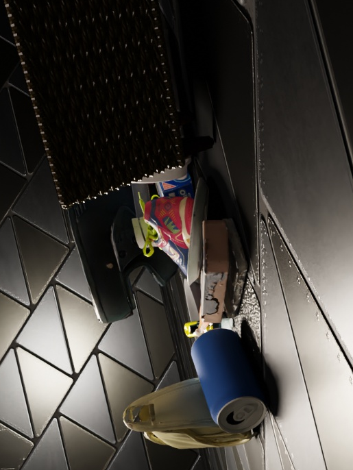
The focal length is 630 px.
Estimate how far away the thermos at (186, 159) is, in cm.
97.8
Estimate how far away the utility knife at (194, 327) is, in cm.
108.3
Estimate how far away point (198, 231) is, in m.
0.899
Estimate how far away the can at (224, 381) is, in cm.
90.6
